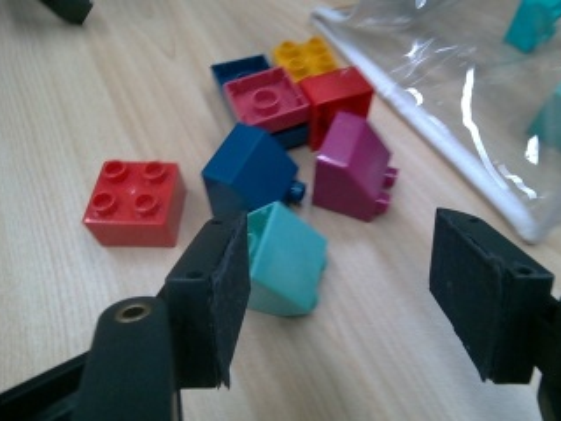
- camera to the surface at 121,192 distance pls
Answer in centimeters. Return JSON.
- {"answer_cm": 15.9}
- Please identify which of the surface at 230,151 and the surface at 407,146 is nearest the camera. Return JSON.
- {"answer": "surface at 230,151"}
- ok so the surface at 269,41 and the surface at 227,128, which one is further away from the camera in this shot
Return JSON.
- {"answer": "surface at 269,41"}
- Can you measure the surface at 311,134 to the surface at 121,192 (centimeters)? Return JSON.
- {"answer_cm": 8.9}
